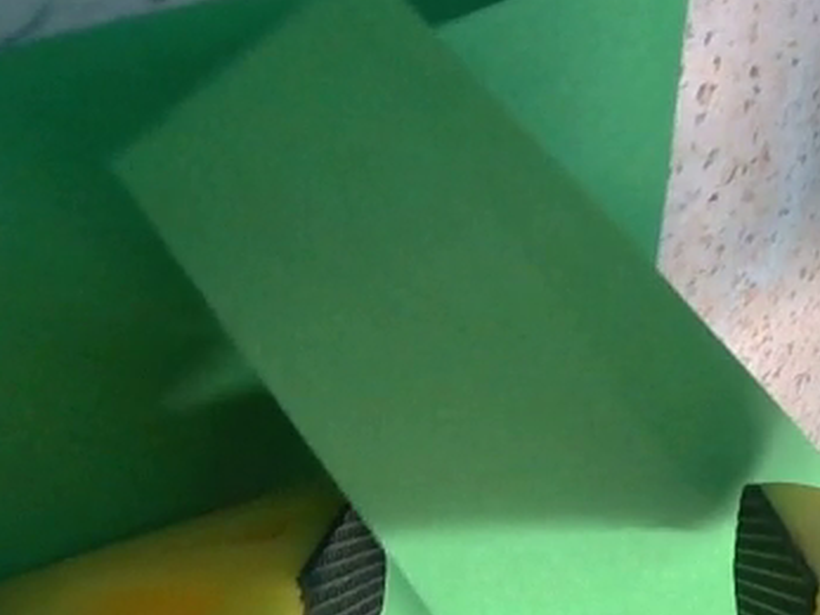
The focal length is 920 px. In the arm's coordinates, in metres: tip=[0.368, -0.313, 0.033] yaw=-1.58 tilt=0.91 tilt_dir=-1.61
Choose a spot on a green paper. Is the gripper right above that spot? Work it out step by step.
Green paper: at (537, 426)
Going straight down, the gripper lands at: (558, 526)
Gap right in the image ≈ -0.003 m
Gap up in the image ≈ 0.016 m
Image right, in the arm's axes = (cos(yaw), sin(yaw)) = (cos(-1.58), sin(-1.58)) = (-0.009, -1.000)
Image up, in the arm's axes = (-sin(yaw), cos(yaw)) = (1.000, -0.009)
Move = gap right × image right + gap up × image up = -0.003 × (-0.009, -1.000) + 0.016 × (1.000, -0.009) = (0.016, 0.003) m
New position = tip + move = (0.368, -0.313) + (0.016, 0.003) = (0.384, -0.310) m
Length of the move = √(0.016² + 0.003²) = 0.016 m
Lined up (within 0.02 m)? 0.016 < 0.02, so yes
